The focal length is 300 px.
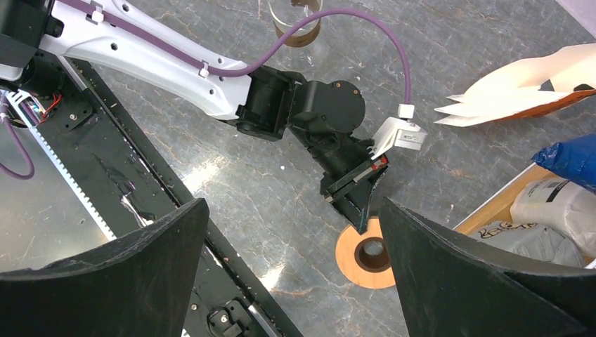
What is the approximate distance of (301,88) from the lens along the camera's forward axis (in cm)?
33.9

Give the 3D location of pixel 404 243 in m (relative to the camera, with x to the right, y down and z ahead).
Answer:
(0.041, 0.029, 0.116)

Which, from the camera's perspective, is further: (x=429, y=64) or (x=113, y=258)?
(x=429, y=64)

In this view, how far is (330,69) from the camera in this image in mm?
532

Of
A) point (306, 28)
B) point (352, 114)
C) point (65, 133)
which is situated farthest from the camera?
point (65, 133)

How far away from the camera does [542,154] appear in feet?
1.056

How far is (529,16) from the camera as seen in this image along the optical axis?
0.523 m

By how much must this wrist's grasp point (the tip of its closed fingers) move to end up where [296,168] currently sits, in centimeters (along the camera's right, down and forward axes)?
(0.2, -1.9, 36.8)

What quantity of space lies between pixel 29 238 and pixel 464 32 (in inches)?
33.18

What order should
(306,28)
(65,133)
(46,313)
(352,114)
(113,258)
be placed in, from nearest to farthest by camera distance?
(46,313)
(113,258)
(352,114)
(306,28)
(65,133)

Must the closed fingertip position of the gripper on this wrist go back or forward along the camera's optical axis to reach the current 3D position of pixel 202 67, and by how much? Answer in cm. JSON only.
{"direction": "forward", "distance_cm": 15.0}

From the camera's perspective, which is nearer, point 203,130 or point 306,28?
point 306,28

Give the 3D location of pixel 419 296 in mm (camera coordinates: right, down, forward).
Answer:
(42, 44, 103)

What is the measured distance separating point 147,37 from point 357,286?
0.447 meters

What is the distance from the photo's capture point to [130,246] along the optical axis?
0.290ft

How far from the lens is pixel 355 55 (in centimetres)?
53.2

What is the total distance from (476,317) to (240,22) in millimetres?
584

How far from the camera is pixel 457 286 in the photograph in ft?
0.259

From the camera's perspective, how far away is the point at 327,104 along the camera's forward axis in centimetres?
32.5

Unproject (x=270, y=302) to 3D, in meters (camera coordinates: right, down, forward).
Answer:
(-0.044, 0.224, 0.504)

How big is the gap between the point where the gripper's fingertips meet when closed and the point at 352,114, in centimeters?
21.0

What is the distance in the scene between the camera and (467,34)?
526mm

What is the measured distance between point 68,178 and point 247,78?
16.42 inches

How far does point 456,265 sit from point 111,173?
0.582m

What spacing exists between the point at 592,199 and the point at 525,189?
10.1 cm

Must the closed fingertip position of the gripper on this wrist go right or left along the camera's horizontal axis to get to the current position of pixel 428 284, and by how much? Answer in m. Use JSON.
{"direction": "right", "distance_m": 0.044}

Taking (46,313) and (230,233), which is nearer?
(46,313)
